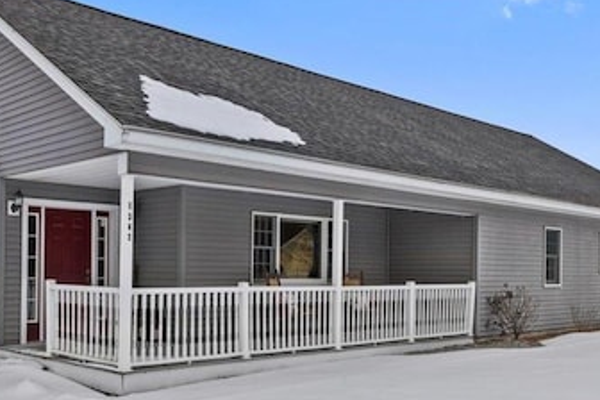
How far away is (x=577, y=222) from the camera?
1759 cm

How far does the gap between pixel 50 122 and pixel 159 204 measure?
241 centimetres

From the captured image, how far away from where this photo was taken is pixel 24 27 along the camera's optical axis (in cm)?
1047

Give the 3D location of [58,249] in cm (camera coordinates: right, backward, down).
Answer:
(-396, -1186, 80)

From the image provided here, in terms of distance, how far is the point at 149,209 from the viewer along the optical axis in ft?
39.7

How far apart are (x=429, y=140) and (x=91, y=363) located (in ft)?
30.7

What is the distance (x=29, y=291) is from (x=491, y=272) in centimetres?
877

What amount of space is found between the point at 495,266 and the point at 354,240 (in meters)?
2.90

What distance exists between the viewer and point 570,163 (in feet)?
75.2

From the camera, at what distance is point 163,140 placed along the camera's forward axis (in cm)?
874

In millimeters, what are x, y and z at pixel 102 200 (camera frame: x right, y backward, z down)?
(-3356, -12291, 11)

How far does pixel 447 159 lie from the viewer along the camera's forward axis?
14759mm

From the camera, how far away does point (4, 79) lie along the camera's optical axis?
442 inches

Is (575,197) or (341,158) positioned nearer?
(341,158)

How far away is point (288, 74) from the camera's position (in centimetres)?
1604

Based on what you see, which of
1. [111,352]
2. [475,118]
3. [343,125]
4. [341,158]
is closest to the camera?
[111,352]

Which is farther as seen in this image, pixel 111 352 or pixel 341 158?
pixel 341 158

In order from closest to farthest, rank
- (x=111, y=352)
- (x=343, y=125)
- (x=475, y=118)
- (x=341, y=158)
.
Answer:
(x=111, y=352), (x=341, y=158), (x=343, y=125), (x=475, y=118)

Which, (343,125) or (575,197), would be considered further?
(575,197)

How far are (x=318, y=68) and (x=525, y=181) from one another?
19.6ft

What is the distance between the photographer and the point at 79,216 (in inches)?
480

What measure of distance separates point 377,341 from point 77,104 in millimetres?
6220

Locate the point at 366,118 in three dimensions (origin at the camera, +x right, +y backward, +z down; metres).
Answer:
(1.41, -15.21, -1.71)
